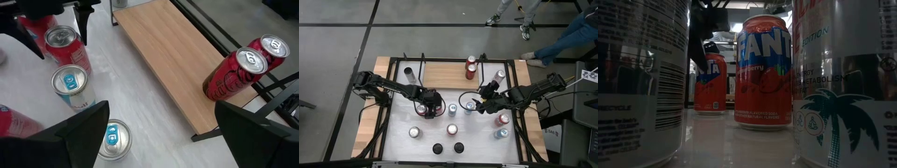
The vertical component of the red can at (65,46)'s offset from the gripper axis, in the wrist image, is 2.3 cm up.
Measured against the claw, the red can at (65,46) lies left.
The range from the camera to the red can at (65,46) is 27.3 cm.
